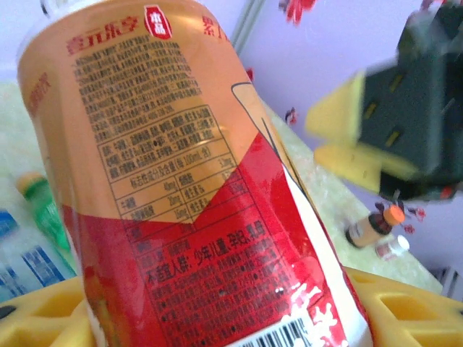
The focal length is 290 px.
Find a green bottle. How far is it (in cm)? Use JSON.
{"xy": [32, 184], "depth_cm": 32.3}
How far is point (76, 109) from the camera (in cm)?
6.1
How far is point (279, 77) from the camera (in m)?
0.733
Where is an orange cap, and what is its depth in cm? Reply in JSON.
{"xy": [394, 216], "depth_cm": 45.2}
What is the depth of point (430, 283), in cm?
54.0
